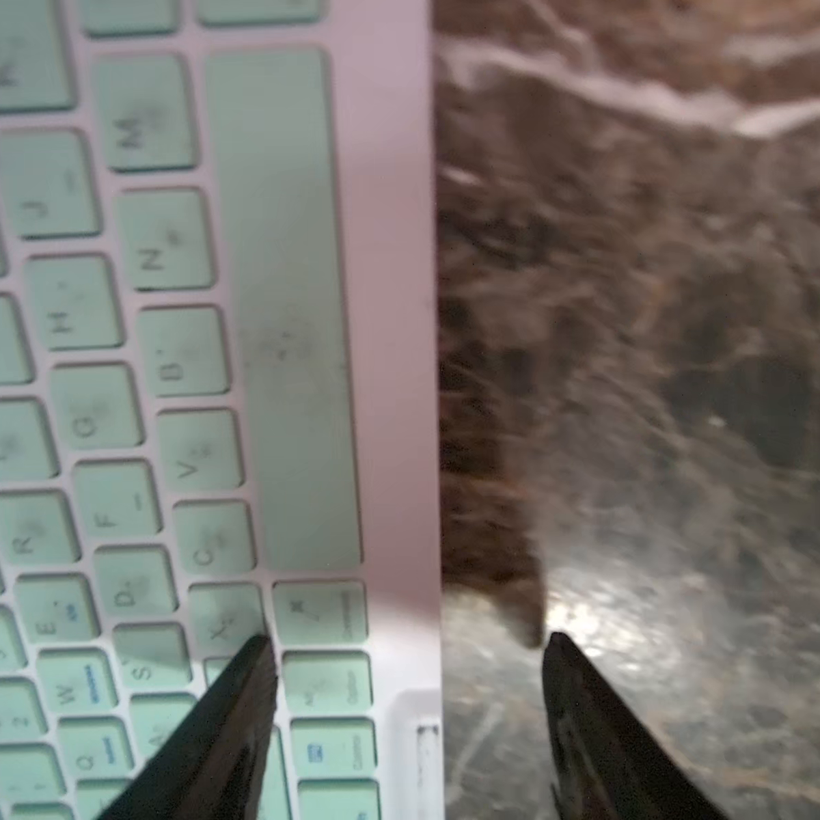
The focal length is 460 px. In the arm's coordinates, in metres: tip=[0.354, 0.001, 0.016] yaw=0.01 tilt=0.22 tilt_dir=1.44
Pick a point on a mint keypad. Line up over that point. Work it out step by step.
Mint keypad: pixel (46, 319)
Where the gripper would land: (407, 647)
Offset right in the picture ≈ -0.061 m
Offset up in the picture ≈ 0.066 m
Picture right, in the arm's axes = (cos(yaw), sin(yaw)) = (cos(0.01), sin(0.01)) = (1.000, 0.010)
Picture up, in the arm's axes = (-sin(yaw), cos(yaw)) = (-0.010, 1.000)
Move = offset right × picture right + offset up × picture up = -0.061 × (1.000, 0.010) + 0.066 × (-0.010, 1.000) = (-0.062, 0.065) m
Target = tip + move = (0.354, 0.001) + (-0.062, 0.065) = (0.292, 0.066) m
Length of the move = √((-0.062)² + 0.065²) = 0.090 m
Already lined up (within 0.02 m)? 0.090 ≥ 0.02, so no
